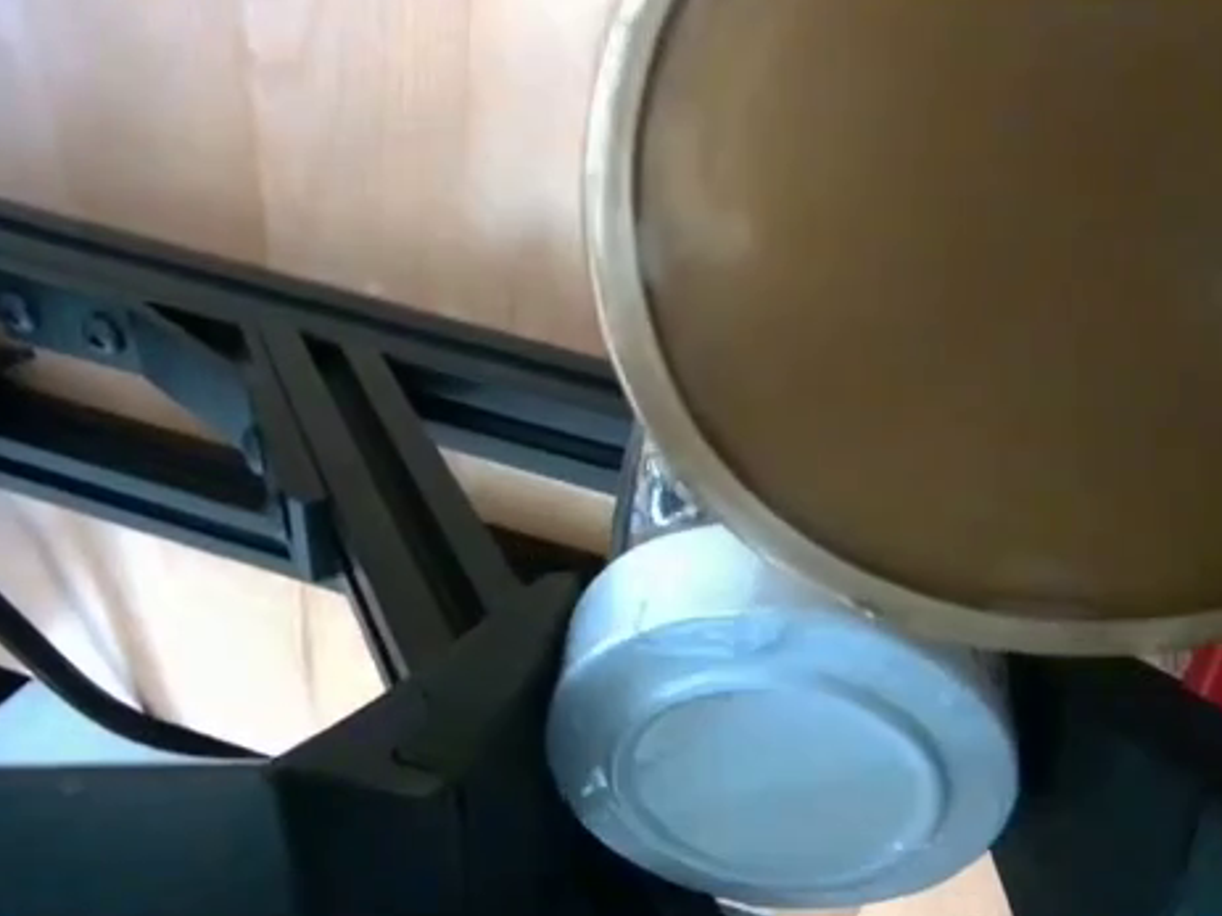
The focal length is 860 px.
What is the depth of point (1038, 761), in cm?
7.9
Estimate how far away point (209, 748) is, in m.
0.318
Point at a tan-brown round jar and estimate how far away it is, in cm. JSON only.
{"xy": [1046, 275], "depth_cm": 5.4}
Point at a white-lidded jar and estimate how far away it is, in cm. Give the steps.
Position in the image: (782, 761)
Endpoints: (568, 642), (991, 845)
Size in pixels = √((991 - 568)² + (845 - 642)²) = 469 px
True size ≈ 4.4 cm
Distance = focal length × true size / size in pixels = 860 × 4.4 / 469 = 8.1 cm
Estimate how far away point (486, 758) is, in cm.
6.8
